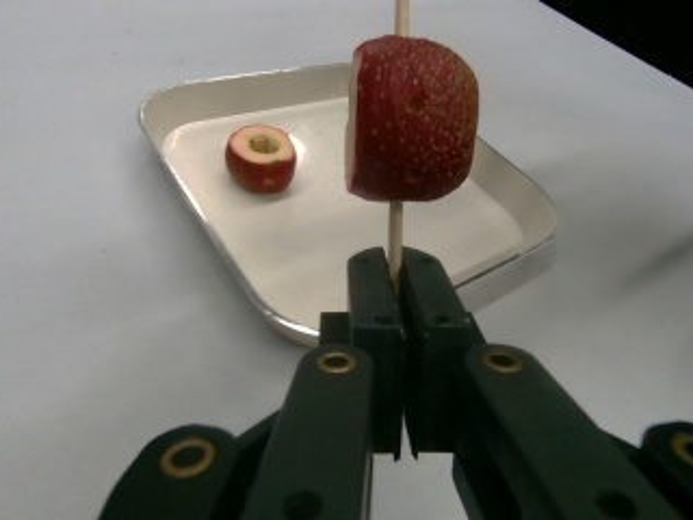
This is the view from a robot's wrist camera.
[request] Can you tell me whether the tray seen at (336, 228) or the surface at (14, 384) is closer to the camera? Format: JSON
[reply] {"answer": "surface at (14, 384)"}
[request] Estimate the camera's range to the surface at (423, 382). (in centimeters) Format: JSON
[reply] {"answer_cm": 7.5}
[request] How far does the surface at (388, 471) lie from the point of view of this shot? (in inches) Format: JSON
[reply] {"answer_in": 5.3}
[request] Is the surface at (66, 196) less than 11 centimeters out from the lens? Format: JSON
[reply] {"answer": false}
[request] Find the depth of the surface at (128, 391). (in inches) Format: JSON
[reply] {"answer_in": 5.2}
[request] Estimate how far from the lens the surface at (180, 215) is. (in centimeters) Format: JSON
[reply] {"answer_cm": 18.4}
